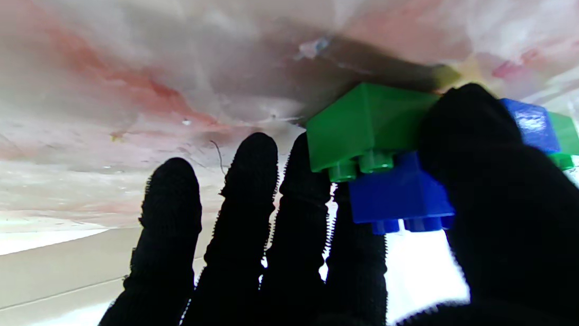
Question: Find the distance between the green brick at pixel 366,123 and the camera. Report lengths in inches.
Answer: Approx. 3 inches.

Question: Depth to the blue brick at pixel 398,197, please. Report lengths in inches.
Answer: Approx. 3 inches.

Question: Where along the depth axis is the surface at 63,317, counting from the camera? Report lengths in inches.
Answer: Approx. 12 inches.

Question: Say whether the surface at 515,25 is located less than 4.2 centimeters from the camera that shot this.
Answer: No.

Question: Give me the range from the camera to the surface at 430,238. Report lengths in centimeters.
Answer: Approx. 71 centimeters.

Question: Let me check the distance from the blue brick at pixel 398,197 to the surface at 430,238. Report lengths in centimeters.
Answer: Approx. 71 centimeters.

